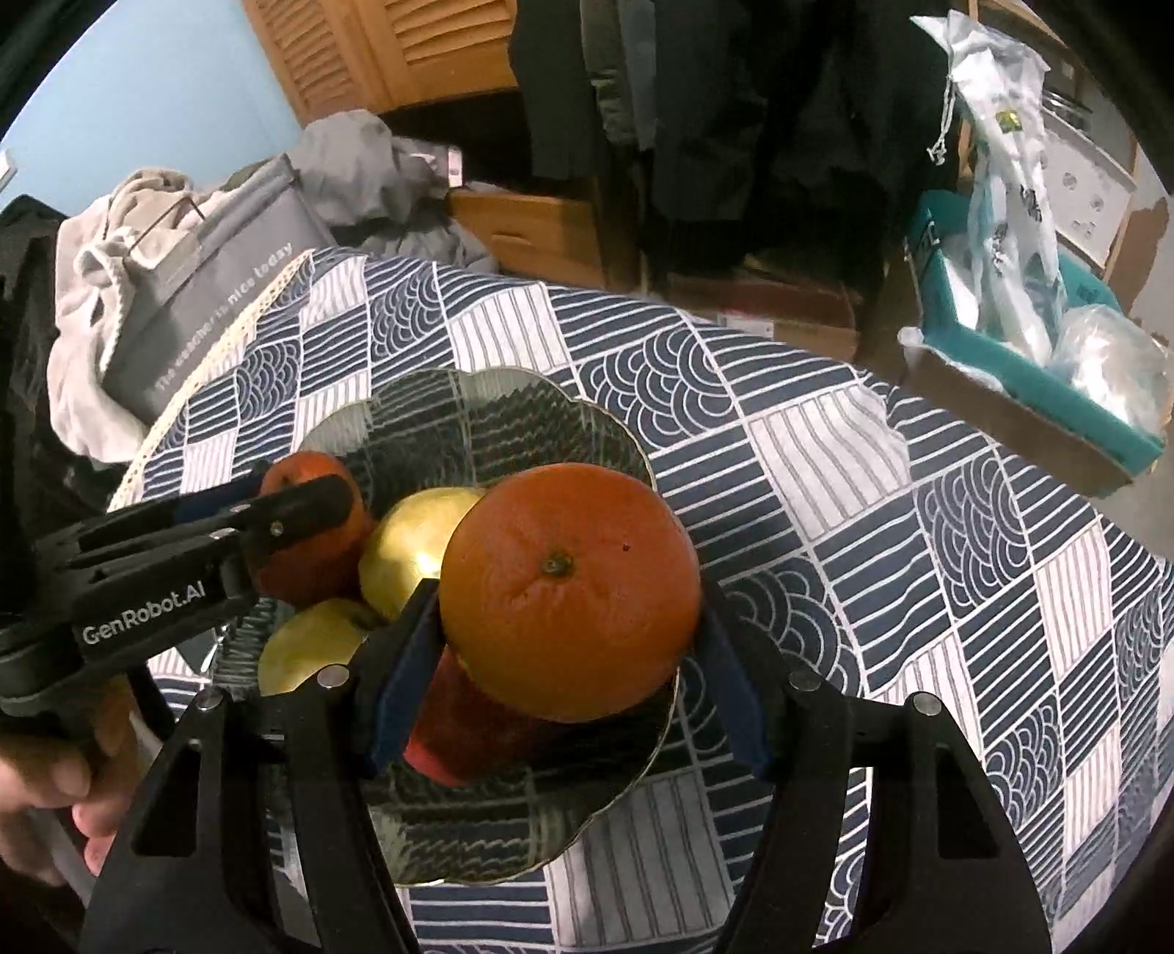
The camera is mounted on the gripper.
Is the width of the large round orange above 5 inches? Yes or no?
no

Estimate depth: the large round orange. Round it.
4 inches

